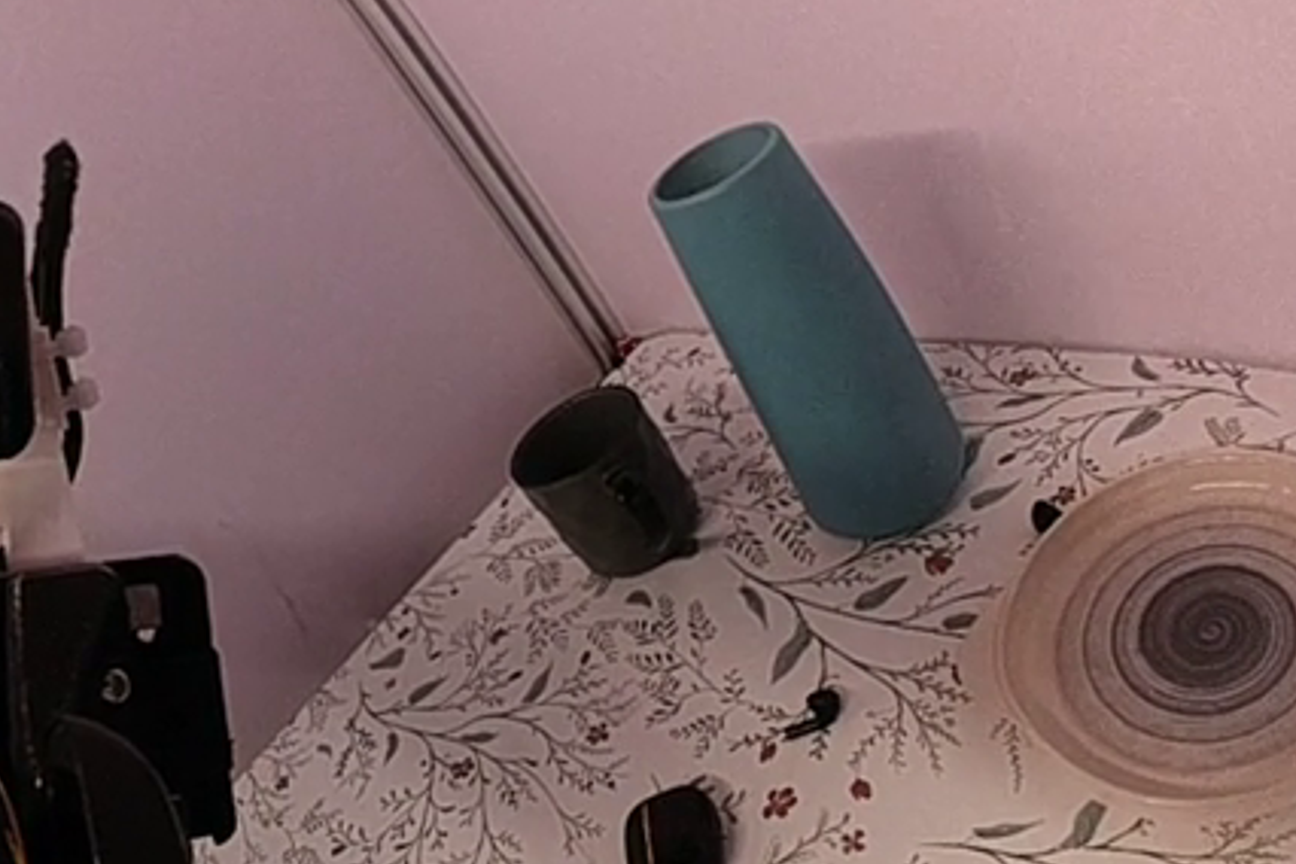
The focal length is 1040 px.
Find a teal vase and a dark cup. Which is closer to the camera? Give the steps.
Teal vase: at (835, 372), depth ≈ 47.2 cm
Dark cup: at (625, 503), depth ≈ 59.4 cm
Depths: 47.2 < 59.4
Answer: teal vase
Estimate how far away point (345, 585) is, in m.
0.827
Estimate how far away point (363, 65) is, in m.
0.757
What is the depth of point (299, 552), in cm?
79.9
